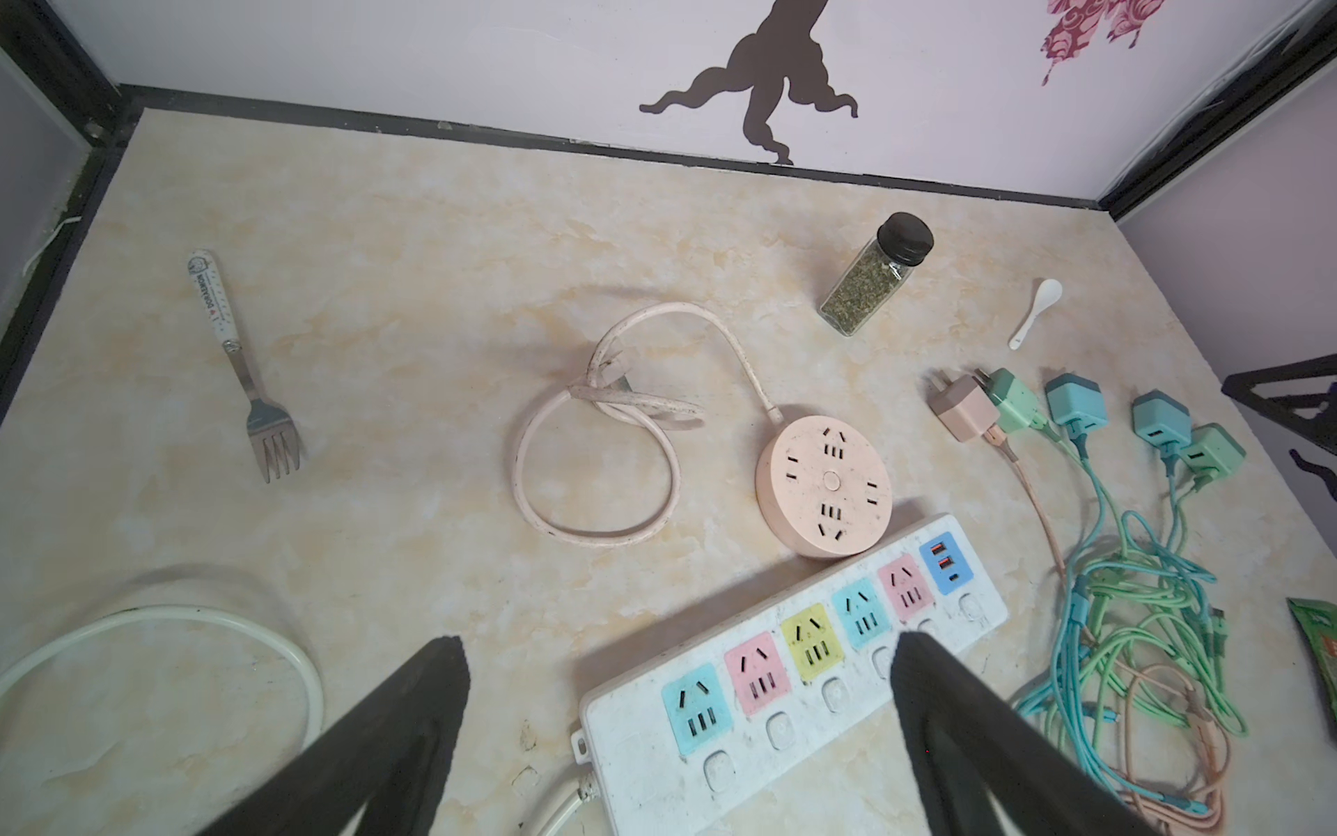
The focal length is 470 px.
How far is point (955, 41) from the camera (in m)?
0.495
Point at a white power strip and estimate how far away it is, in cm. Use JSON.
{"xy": [698, 726], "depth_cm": 26.4}
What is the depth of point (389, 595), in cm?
28.0
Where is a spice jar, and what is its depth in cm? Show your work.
Location: (898, 248)
Edges: (857, 256), (896, 290)
Span in pixels = √((896 - 857)² + (290 - 256)²) = 52 px
True span ≈ 4.2 cm
Distance from the camera = focal length · true span / span in pixels = 470 · 4.2 / 52 = 38.0 cm
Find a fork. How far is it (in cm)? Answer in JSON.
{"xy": [271, 430], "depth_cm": 29.9}
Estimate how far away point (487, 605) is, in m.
0.290
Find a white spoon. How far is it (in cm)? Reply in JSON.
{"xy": [1046, 294], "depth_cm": 54.7}
